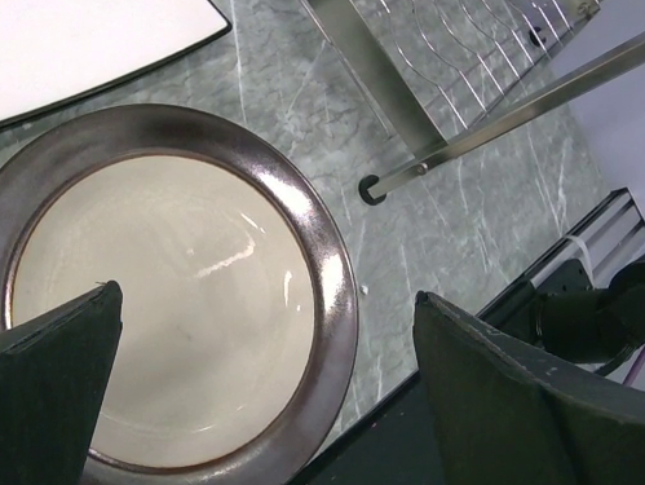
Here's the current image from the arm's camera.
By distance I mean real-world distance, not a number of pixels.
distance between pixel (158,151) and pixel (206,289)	0.084m
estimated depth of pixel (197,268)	0.292m
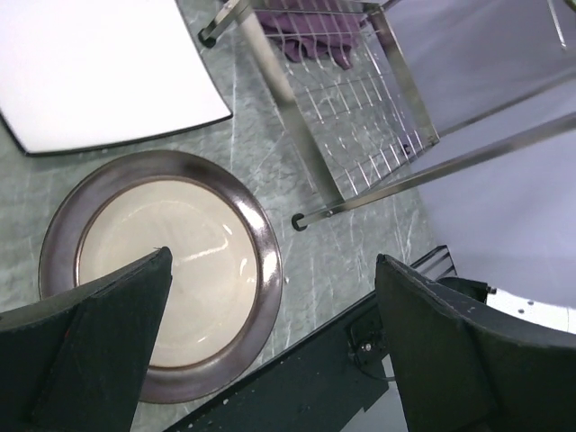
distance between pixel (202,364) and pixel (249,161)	0.238m
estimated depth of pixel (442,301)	0.091m
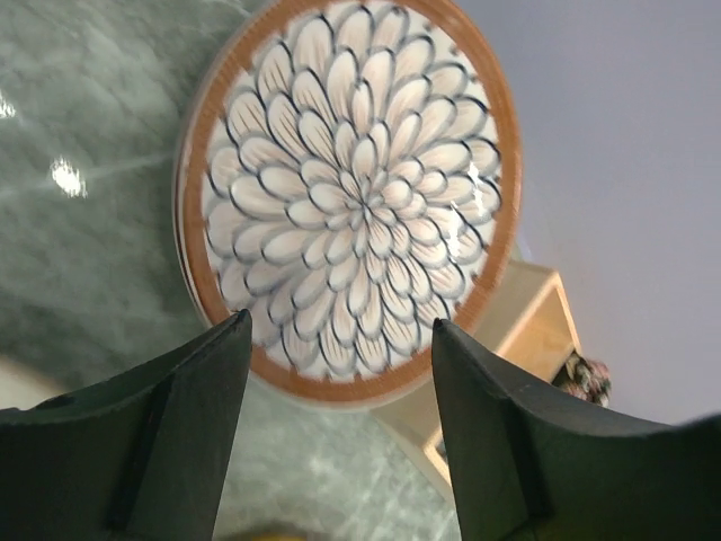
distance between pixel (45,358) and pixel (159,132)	0.105m
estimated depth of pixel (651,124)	0.233m
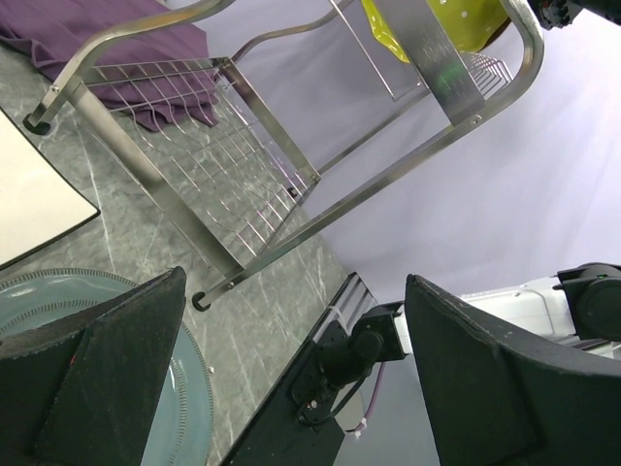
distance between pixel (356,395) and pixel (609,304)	0.373m
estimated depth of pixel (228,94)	0.724m
